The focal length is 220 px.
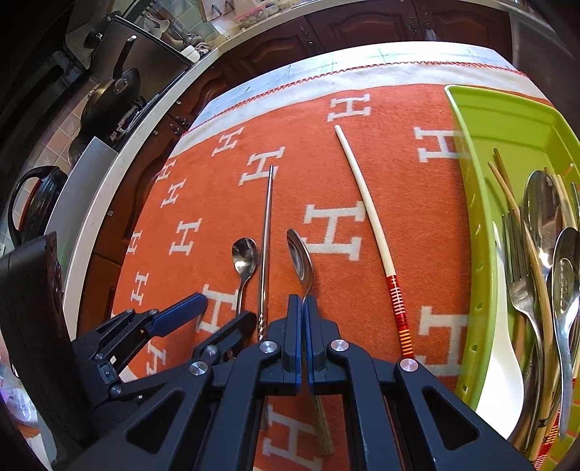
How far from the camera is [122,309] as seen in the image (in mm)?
257

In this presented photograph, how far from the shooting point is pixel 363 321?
12.2cm

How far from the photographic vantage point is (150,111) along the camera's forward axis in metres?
0.387

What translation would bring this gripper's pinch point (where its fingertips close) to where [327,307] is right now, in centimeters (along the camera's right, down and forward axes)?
(1.6, 0.0, 0.5)

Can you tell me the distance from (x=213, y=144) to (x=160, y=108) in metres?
0.328

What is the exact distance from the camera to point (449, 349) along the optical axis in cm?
9.3

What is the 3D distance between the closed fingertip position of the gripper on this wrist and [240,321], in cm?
4.4

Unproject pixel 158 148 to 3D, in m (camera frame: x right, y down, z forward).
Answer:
(-0.363, -0.254, 0.442)

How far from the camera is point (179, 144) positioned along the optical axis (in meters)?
0.382

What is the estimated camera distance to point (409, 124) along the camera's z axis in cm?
16.0

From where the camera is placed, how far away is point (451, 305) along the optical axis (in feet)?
0.335

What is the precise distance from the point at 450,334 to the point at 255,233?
6.38 inches

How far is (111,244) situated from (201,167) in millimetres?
294

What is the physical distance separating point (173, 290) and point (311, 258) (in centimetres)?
16.0

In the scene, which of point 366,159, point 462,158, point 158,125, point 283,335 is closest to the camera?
point 283,335

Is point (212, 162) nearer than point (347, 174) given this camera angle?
No

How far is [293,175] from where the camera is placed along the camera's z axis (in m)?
0.191

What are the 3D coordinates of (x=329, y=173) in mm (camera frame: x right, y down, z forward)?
(24, -62, 174)

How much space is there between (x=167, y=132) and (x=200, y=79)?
25.3cm

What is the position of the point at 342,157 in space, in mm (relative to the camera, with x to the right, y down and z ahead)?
(35, -77, 176)

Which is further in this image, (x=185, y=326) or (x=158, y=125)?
(x=158, y=125)

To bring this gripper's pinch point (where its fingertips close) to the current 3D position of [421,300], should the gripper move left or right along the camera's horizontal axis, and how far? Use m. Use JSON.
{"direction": "right", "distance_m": 0.068}

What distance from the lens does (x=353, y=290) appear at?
0.431 feet

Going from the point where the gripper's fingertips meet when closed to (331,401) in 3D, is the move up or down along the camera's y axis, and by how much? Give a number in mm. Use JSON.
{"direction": "down", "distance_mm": 55}

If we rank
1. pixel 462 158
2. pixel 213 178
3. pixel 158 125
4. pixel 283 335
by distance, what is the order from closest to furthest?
pixel 283 335, pixel 462 158, pixel 213 178, pixel 158 125

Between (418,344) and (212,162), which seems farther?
(212,162)

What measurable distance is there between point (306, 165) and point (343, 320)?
0.443 feet
